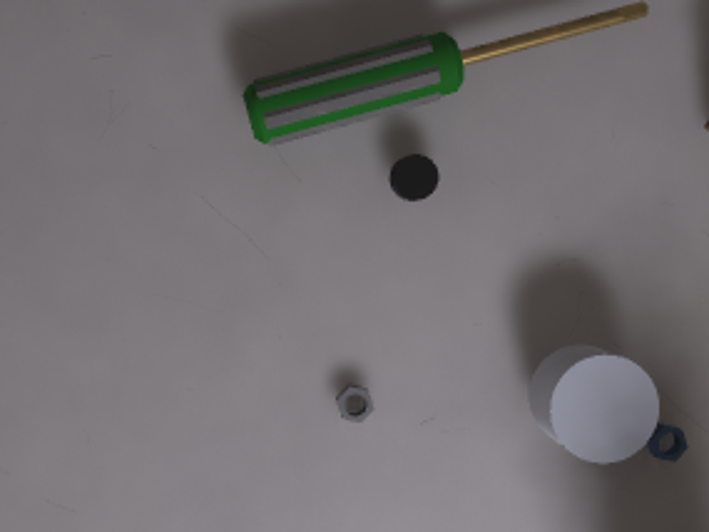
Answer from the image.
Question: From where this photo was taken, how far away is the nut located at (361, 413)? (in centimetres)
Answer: 38.9

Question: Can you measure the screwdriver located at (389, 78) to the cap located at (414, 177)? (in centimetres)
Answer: 3.8

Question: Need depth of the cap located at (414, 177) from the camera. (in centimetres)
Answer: 38.1

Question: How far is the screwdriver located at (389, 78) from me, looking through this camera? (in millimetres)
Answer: 367

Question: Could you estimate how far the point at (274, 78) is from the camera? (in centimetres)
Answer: 37.1

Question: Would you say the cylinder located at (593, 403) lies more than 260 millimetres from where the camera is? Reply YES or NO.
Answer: YES

